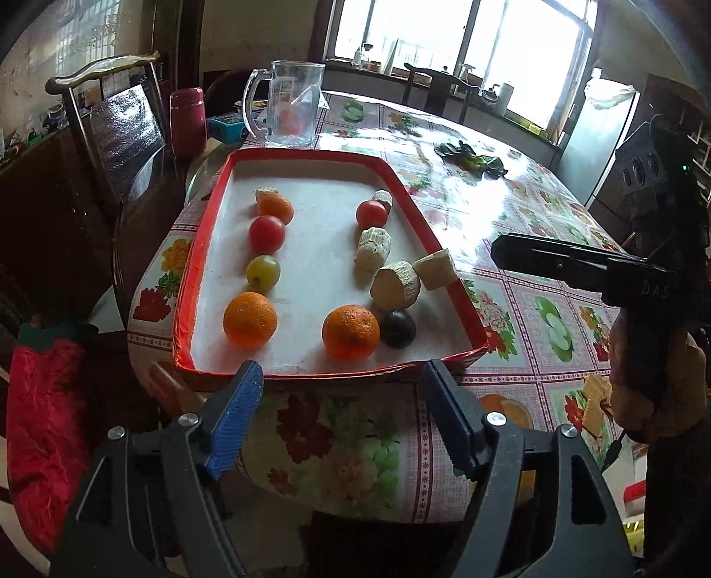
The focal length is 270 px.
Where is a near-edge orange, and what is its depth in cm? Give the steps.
Pixel: (350, 331)
Edges: (321, 333), (380, 333)
Span in the image = 380 - 321 = 59 px
Actual span ≈ 3.6 cm
Distance from the camera = focal length * actual span / span in the image = 270 * 3.6 / 59 = 16.5 cm
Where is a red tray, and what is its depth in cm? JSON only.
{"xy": [197, 248], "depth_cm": 18.8}
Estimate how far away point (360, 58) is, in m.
1.26
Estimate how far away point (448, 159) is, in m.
0.49
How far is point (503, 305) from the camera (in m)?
0.24
